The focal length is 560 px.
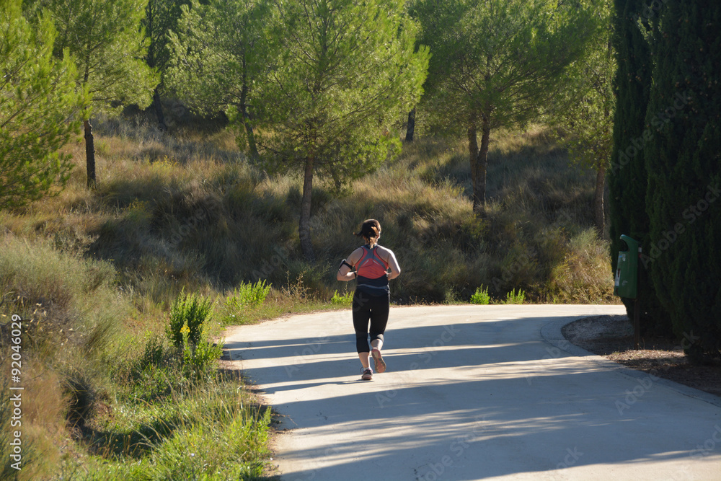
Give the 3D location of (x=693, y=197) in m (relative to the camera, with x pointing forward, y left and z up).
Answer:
(6.99, -4.12, 0.53)

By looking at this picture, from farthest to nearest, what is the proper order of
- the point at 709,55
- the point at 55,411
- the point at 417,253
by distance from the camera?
1. the point at 417,253
2. the point at 709,55
3. the point at 55,411

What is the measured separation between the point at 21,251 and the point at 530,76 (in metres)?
17.0

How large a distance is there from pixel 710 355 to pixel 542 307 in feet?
22.9

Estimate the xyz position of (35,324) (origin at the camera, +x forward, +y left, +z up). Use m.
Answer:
(6.34, 3.64, -0.95)

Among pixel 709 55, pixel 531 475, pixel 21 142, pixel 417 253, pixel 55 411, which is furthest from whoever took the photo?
pixel 417 253

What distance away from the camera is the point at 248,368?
281 inches

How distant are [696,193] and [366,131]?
10890 mm

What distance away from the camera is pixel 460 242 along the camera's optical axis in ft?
67.1

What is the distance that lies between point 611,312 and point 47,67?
43.1ft

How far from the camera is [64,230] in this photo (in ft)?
49.3

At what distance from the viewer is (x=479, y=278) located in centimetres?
1781

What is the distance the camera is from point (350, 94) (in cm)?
1602

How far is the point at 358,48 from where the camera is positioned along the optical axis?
52.4ft

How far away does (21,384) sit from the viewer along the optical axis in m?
4.99

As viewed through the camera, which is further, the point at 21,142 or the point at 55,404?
the point at 21,142

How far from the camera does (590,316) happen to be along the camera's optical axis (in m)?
11.2

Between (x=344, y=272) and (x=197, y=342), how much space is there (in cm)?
232

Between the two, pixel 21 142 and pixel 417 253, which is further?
pixel 417 253

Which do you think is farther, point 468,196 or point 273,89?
point 468,196

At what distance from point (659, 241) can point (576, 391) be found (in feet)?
8.65

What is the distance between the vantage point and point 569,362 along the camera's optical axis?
24.8ft

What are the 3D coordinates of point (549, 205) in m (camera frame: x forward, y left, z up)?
(25.05, -8.36, 1.57)
